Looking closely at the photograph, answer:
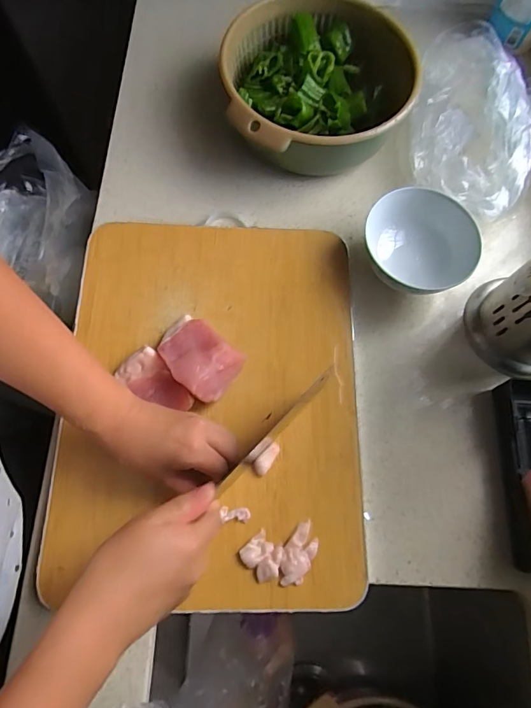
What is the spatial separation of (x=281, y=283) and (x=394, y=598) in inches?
18.18

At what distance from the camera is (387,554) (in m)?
0.42

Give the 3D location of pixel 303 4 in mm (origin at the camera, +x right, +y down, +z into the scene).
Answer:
(47, -435, 543)

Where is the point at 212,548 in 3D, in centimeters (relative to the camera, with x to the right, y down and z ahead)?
(-4.9, 17.9, 40.2)

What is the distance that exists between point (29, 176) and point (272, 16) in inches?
14.64

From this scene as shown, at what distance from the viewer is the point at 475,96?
595 mm

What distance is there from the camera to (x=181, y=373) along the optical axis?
39.8 cm

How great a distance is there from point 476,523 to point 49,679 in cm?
38.1

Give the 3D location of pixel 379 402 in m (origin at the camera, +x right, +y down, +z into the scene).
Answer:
(0.124, 0.053, 0.473)

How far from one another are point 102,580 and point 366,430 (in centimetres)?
28.5

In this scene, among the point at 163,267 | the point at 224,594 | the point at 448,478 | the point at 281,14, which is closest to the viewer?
the point at 224,594

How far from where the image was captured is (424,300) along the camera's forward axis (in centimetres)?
50.8

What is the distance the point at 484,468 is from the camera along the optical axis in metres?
0.46

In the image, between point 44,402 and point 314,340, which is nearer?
point 44,402

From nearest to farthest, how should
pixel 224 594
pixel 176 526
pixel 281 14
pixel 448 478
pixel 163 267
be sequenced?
pixel 176 526 → pixel 224 594 → pixel 448 478 → pixel 163 267 → pixel 281 14

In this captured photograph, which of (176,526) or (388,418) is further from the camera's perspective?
(388,418)

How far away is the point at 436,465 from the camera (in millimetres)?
455

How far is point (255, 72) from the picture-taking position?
54.8cm

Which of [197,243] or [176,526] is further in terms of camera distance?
[197,243]

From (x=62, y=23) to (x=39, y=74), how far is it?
15.9cm

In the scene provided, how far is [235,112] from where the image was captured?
1.568 feet

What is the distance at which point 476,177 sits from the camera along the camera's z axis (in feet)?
1.67

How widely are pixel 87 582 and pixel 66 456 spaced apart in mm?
167
